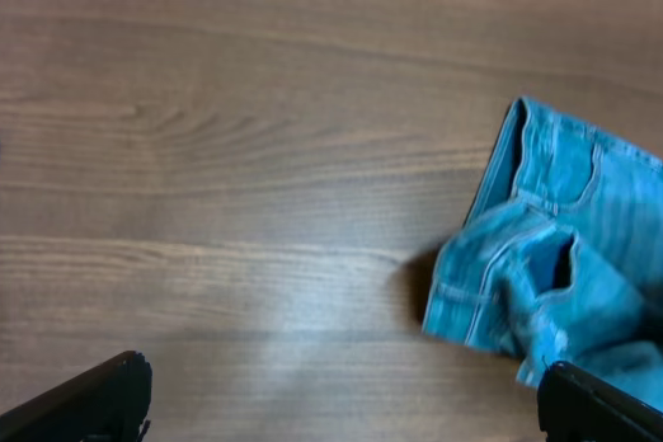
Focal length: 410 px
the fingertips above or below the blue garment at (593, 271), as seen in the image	below
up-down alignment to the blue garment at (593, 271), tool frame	10.4 centimeters down
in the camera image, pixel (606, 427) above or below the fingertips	below
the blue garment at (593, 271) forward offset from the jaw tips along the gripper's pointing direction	21.2 centimeters
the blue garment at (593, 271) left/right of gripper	right
